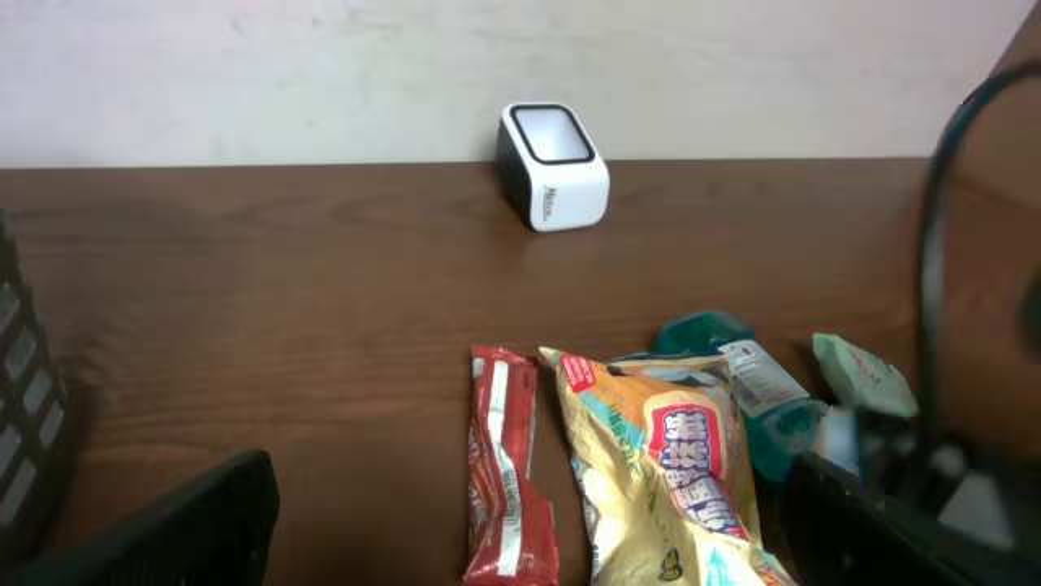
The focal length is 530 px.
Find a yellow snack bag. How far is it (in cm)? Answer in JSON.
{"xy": [667, 479], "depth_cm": 26.7}
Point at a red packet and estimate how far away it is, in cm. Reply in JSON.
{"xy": [506, 472], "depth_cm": 28.4}
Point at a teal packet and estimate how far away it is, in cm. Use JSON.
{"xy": [732, 350], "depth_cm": 37.2}
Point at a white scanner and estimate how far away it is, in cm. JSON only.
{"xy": [553, 166], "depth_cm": 50.8}
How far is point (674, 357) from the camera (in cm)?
35.3
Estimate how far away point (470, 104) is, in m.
0.592
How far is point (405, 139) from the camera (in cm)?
59.3
